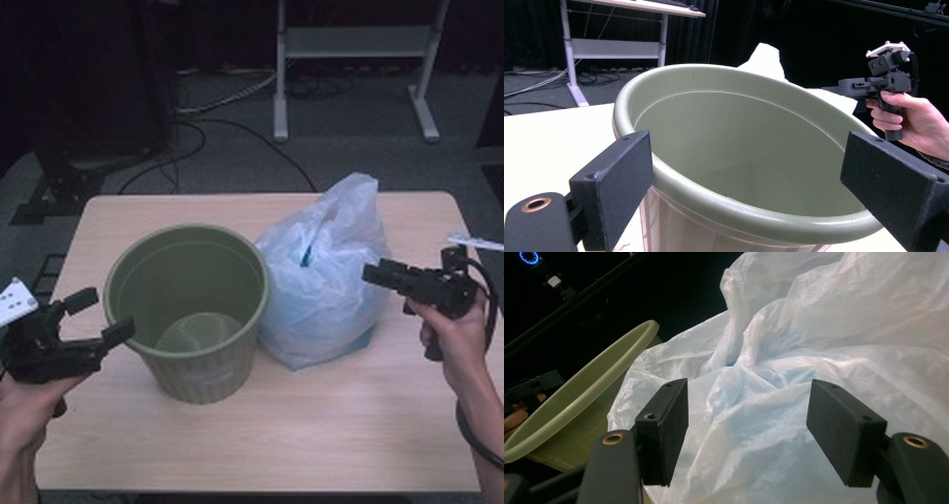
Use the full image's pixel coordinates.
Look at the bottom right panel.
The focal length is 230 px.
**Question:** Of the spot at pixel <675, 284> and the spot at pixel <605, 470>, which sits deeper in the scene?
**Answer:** the spot at pixel <675, 284>

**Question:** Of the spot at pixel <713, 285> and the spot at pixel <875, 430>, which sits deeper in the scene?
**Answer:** the spot at pixel <713, 285>

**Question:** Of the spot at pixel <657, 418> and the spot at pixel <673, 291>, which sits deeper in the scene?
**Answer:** the spot at pixel <673, 291>

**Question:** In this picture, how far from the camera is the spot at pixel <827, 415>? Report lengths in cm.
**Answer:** approx. 8.7 centimeters

